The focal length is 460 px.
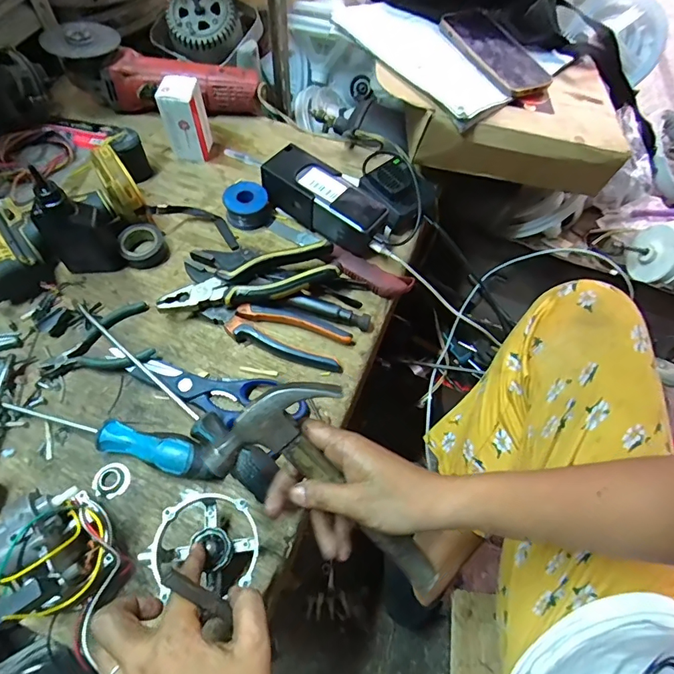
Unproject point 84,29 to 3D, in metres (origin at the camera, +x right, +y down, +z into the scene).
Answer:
(-0.337, -0.411, 0.609)

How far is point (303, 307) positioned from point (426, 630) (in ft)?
1.689

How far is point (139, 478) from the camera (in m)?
0.423

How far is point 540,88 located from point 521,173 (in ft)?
0.352

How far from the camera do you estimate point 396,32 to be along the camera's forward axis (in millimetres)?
645

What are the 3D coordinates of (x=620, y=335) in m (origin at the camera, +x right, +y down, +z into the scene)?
(0.291, -0.001, 0.467)

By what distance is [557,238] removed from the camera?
809 millimetres

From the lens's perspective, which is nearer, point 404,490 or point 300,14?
point 404,490

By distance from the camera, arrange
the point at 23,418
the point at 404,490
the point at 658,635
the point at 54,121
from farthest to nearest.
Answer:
1. the point at 54,121
2. the point at 23,418
3. the point at 658,635
4. the point at 404,490

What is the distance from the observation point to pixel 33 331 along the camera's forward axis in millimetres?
489

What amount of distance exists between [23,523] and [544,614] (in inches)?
17.60

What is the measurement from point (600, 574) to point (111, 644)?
40.3cm

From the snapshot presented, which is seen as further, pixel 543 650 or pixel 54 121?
pixel 54 121

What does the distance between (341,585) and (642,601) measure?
0.404 m

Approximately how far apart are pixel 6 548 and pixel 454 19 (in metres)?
0.751

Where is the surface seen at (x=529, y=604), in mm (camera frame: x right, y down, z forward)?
(190, 264, 449)

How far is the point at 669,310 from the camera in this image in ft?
2.348

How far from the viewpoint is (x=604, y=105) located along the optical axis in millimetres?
612

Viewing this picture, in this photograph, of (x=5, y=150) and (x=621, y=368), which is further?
(x=5, y=150)

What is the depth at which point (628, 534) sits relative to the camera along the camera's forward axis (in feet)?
1.108

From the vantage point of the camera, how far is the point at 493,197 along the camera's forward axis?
64.8cm

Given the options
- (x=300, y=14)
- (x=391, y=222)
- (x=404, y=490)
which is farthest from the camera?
(x=300, y=14)

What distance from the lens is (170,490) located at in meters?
0.420
